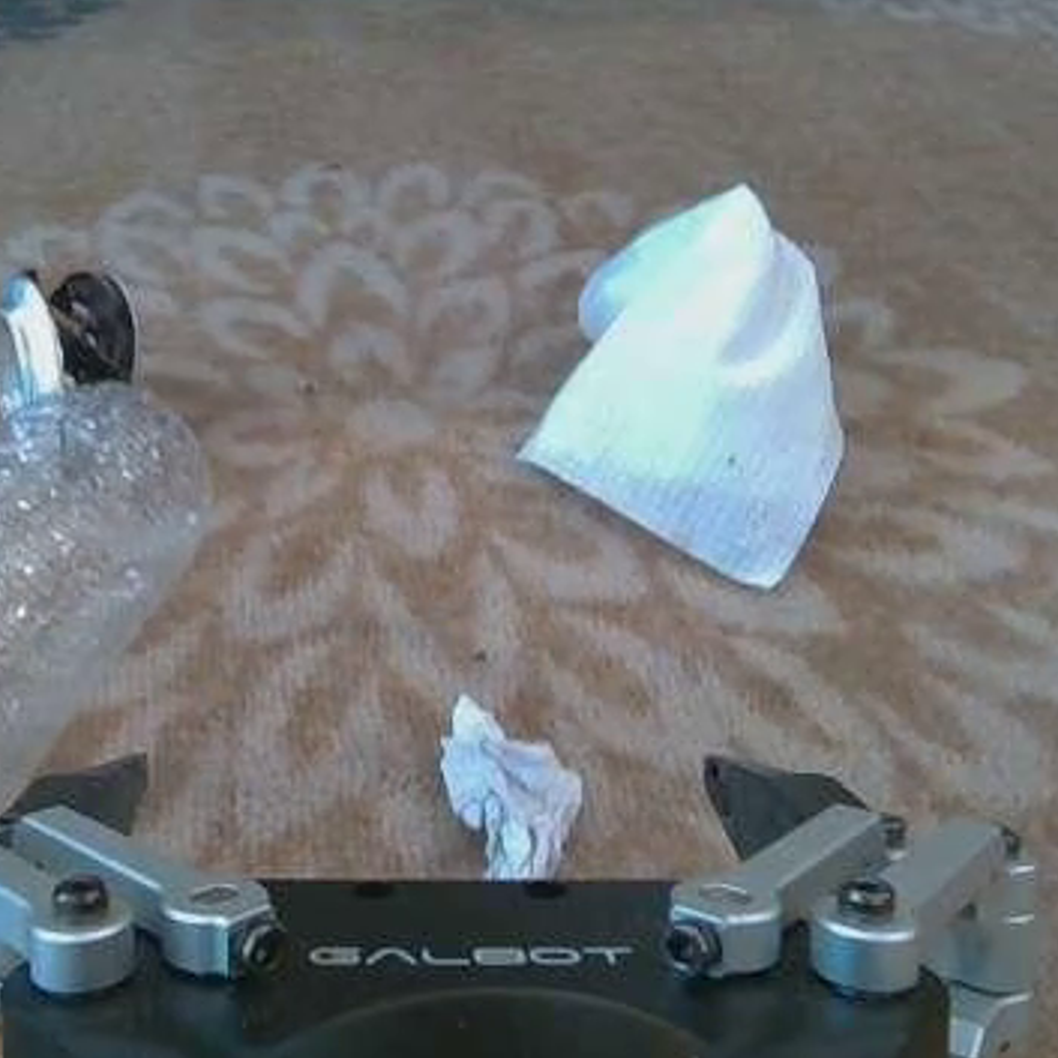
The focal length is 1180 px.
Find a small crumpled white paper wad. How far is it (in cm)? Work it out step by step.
Location: (508, 786)
Opposite edges: (439, 762), (567, 840)
Span in pixels = √((567 − 439)² + (840 − 762)²) = 150 px
True span ≈ 3.5 cm
Depth = focal length × true span / span in pixels = 1180 × 3.5 / 150 = 27.5 cm
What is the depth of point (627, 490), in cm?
35.7
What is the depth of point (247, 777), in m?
0.288
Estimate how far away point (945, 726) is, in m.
0.300
